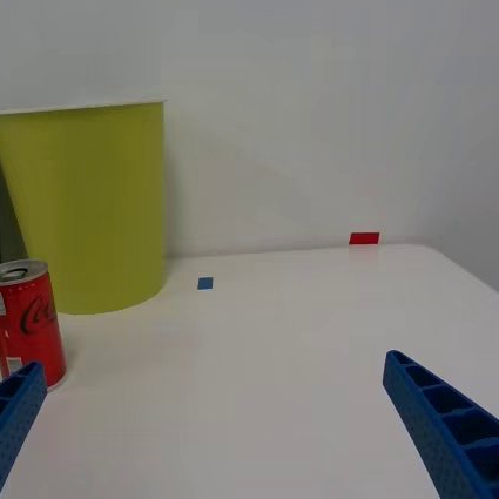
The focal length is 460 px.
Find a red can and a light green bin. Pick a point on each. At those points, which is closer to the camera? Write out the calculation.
Red can: at (21, 321), depth ~ 36.1 cm
Light green bin: at (81, 204), depth ~ 48.3 cm
Depths: 36.1 < 48.3
Answer: red can
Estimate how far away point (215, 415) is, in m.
0.353
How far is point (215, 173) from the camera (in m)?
0.656
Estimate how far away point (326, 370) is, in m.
0.400
